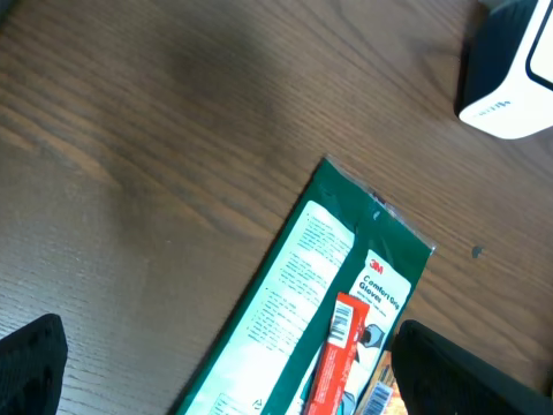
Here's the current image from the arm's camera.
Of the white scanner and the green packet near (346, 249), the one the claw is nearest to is the green packet.
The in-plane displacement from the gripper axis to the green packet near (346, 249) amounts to 95 mm to the right and 95 mm down.
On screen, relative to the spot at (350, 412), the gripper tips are higher.
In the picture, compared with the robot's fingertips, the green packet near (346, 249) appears higher.
